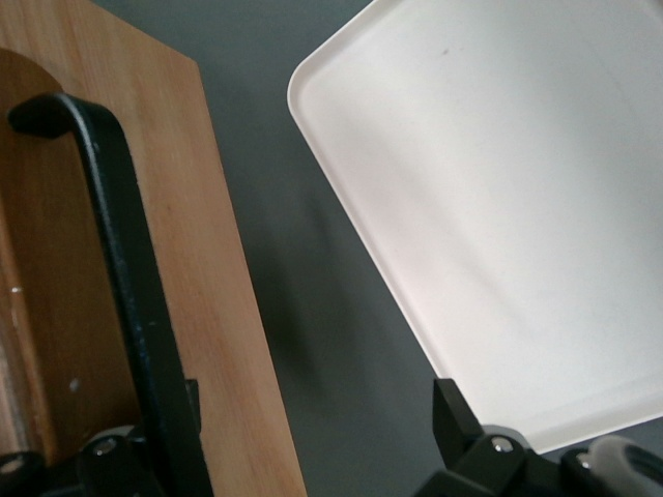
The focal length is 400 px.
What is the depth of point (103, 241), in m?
0.103
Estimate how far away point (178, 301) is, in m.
0.159
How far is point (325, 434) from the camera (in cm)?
39.3
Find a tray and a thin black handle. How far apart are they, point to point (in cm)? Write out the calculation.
Tray: at (484, 135), depth ≈ 32.5 cm
Thin black handle: at (52, 114), depth ≈ 11.6 cm
Difference across the image ≈ 21.2 cm
Depth difference = 32.5 - 11.6 = 20.9 cm
Straight-line distance = sqrt(difference across the image^2 + depth difference^2) = sqrt(21.2^2 + 20.9^2) = 29.8 cm
